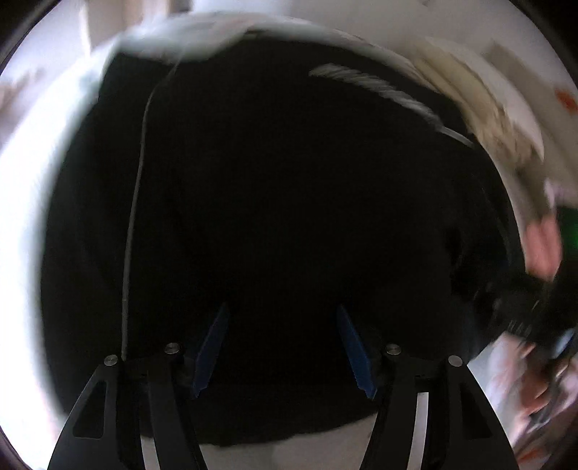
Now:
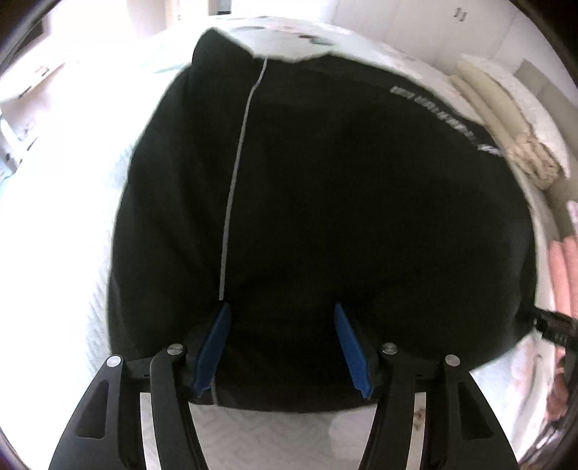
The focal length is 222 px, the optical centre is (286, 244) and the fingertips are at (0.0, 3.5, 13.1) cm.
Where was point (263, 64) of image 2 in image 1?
[172, 69]
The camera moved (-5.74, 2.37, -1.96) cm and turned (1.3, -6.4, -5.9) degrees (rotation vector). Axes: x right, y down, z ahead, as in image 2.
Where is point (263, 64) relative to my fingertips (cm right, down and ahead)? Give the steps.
Match in image 1: (172, 69)
Lens distortion: too large to triangulate
Depth by eye ≈ 17.3 cm
Right of the camera ≈ -2.3 cm
Down from the camera ≈ -18.7 cm
Offset = (right, down, depth) - fingertips = (-2.3, -18.7, 17.3) - (0.0, 3.5, 13.1) = (-2.3, -22.2, 4.2) cm
If I closed now, would that point be between the fingertips? no
